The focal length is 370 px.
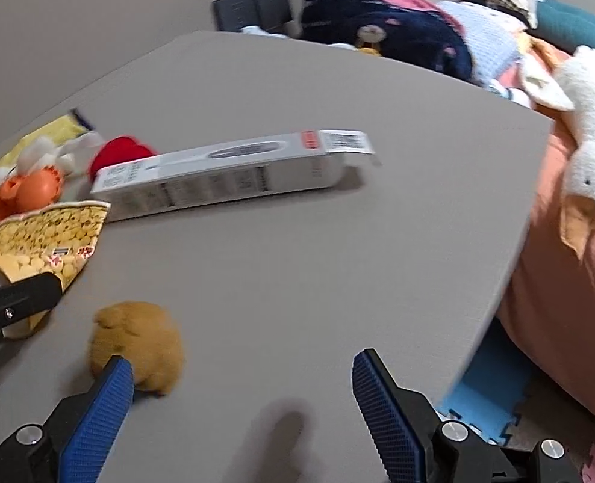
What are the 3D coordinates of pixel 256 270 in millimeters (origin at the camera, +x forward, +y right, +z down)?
(181, -20, 15)

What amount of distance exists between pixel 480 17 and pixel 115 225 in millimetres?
1092

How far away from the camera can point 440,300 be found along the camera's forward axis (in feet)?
0.536

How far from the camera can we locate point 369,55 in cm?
35.7

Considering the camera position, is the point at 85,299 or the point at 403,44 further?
the point at 403,44

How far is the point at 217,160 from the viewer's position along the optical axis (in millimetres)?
200

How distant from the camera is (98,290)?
0.178m

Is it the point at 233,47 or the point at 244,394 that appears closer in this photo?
the point at 244,394

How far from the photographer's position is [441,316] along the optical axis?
158mm

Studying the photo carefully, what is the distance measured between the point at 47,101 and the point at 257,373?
433 mm

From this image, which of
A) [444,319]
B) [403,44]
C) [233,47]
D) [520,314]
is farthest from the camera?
[520,314]

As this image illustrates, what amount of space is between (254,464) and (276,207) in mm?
137

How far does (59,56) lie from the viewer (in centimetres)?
34.7

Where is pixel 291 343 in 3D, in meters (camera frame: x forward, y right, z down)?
(0.155, -0.002, 0.044)

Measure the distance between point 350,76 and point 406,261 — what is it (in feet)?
0.716

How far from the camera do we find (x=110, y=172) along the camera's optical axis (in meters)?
0.205

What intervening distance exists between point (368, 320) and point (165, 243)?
0.117 meters

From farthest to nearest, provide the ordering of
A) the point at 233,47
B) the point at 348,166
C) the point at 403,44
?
the point at 403,44 → the point at 233,47 → the point at 348,166

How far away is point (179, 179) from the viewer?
7.81 inches

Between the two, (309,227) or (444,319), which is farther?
(309,227)

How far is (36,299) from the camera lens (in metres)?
0.142

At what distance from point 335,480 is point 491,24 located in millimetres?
1122

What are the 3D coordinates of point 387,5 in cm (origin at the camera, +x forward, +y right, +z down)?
(51.1, 16.3, -38.9)
